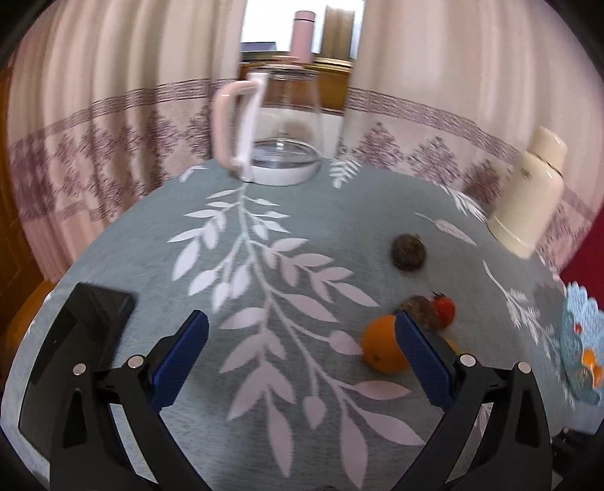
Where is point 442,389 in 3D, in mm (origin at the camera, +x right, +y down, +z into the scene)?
(50, 50, 59)

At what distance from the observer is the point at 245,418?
0.349 ft

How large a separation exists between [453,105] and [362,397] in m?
0.590

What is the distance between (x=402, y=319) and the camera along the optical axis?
10.3cm

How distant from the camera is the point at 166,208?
257 millimetres

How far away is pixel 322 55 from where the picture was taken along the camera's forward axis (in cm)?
50.4

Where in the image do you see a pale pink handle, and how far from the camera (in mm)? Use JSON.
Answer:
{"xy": [222, 122], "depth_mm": 258}

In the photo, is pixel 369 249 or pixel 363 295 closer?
pixel 363 295

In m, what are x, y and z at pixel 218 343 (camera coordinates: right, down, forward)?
(-0.057, 0.067, 0.145)

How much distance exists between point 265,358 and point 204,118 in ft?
1.740

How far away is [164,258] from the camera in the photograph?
19.5cm

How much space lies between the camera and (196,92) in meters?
0.414

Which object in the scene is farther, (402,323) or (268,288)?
(268,288)

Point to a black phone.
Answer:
(72, 355)

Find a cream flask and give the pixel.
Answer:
(529, 196)

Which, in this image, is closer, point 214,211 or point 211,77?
point 214,211

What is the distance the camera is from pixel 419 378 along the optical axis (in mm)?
77

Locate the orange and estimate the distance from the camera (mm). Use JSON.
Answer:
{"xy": [381, 348], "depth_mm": 129}

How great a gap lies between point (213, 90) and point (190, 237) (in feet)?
1.441

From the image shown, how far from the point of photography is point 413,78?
0.374 metres

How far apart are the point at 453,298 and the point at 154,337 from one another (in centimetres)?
27.2
